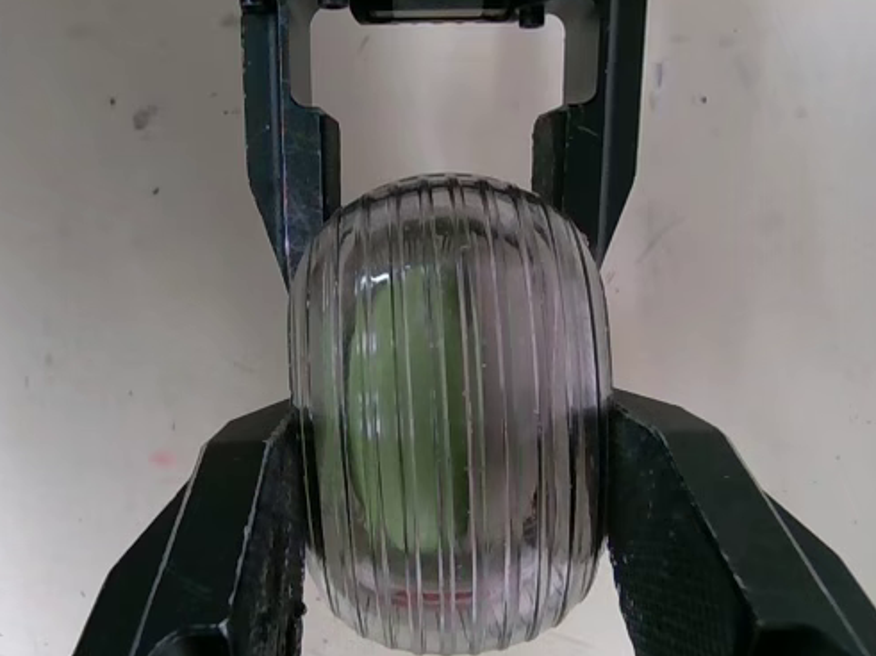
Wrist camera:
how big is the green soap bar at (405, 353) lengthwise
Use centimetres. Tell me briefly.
3.5 cm, roughly.

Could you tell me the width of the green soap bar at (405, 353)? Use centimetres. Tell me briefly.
1.5 cm, roughly.

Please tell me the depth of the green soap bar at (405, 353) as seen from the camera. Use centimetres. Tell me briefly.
Its depth is about 8.5 cm.

